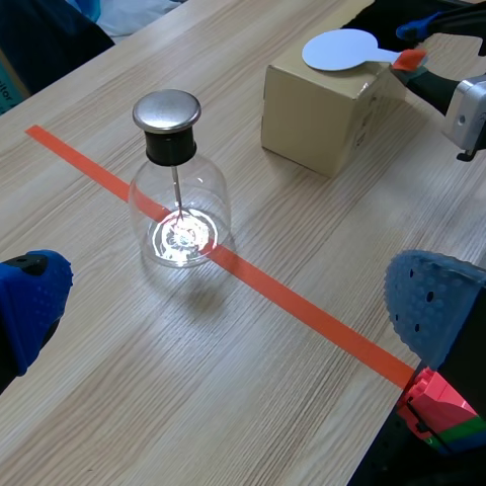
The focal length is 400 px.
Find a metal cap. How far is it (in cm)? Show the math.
Pixel: (164, 111)
Opposite edges: (133, 117), (200, 106)
Size in the image = √((200 - 133)² + (117 - 106)²) = 68 px
True size ≈ 4.8 cm
Distance from the camera = focal length · true size / size in the image = 400 · 4.8 / 68 = 28.2 cm
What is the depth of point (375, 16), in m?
0.408
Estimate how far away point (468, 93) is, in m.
0.256
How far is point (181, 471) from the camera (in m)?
0.291
